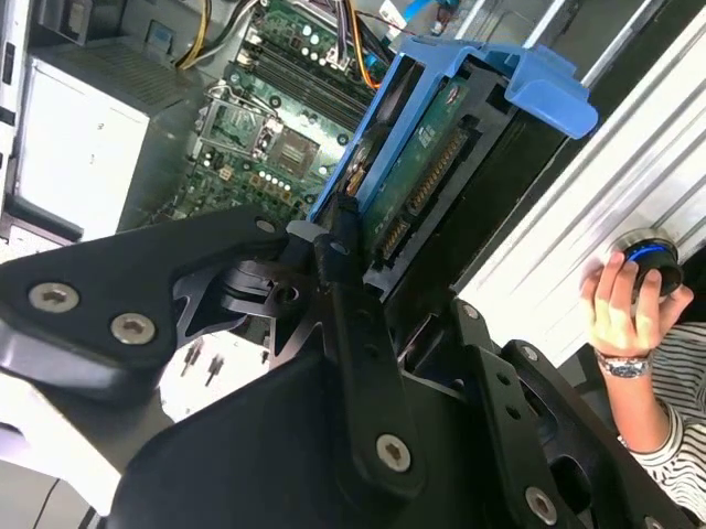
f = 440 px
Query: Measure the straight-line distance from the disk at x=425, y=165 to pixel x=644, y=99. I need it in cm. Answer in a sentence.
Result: I'd say 43 centimeters.
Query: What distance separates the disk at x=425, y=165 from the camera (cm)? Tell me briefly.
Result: Roughly 12 centimeters.
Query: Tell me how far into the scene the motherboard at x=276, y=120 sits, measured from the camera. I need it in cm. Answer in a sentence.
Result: I'd estimate 43 centimeters.
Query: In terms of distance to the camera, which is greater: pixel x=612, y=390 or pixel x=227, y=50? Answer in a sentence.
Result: Pixel x=612, y=390 is further away.
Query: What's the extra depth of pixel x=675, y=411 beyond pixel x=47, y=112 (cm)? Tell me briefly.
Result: Close to 35 centimeters.
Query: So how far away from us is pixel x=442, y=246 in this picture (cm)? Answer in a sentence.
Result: It's about 12 centimeters away.
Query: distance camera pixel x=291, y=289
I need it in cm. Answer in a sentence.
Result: That's 11 centimeters.
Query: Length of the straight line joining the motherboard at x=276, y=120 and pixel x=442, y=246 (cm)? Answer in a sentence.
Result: I'd say 35 centimeters.
